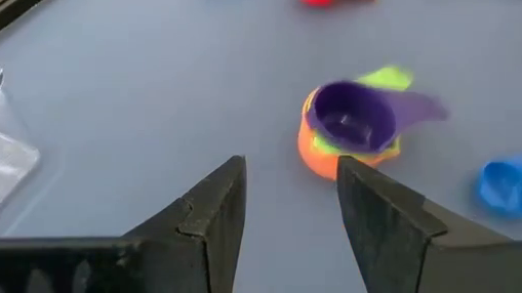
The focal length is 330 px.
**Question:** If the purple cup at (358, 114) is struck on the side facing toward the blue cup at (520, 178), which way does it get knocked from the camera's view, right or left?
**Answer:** left

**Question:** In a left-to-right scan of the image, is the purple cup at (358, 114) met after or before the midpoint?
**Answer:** after

